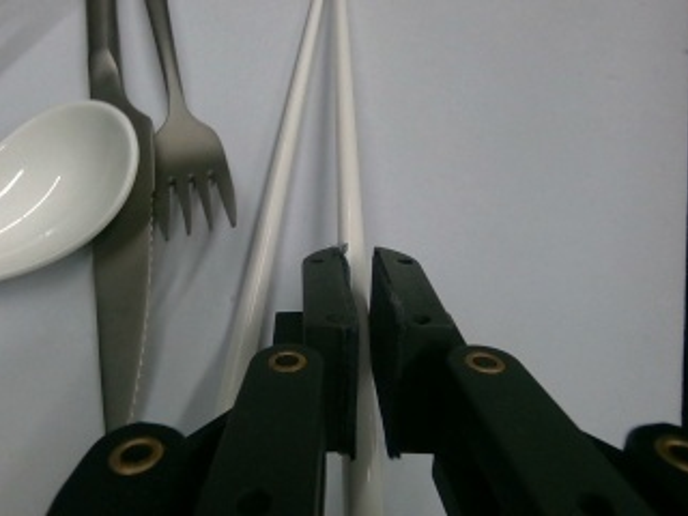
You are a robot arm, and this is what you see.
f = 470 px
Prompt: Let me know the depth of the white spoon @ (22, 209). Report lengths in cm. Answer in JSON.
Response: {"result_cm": 11.7}

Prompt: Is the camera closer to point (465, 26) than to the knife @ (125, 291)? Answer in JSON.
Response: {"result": false}

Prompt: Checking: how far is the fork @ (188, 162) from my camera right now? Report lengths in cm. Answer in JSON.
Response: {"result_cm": 14.5}

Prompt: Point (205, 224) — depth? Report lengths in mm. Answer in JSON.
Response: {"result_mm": 139}

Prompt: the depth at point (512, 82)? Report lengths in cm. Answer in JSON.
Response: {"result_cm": 18.6}

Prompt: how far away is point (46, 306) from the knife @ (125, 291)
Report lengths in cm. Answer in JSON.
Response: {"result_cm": 2.2}

